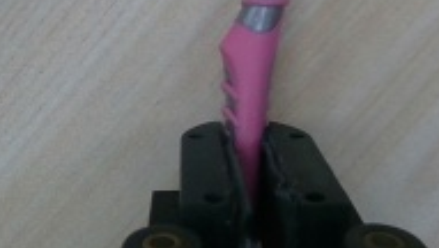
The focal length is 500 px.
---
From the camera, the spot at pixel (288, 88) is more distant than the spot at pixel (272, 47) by 2.3cm.
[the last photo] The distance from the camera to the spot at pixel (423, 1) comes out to 11.0cm.
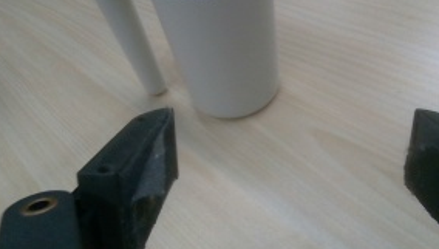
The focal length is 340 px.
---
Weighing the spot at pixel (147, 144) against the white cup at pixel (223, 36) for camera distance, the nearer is the spot at pixel (147, 144).
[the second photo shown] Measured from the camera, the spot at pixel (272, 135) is 22.9cm away.
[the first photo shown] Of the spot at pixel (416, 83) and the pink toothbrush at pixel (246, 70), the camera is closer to the pink toothbrush at pixel (246, 70).
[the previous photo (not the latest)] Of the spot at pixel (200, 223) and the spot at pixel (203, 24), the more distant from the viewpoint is the spot at pixel (203, 24).
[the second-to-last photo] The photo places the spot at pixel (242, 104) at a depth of 9.1cm.
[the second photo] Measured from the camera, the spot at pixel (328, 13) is 31.4cm away.
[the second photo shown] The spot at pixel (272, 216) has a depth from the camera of 19.0cm.
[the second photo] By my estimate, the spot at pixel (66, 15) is 42.2cm from the camera.
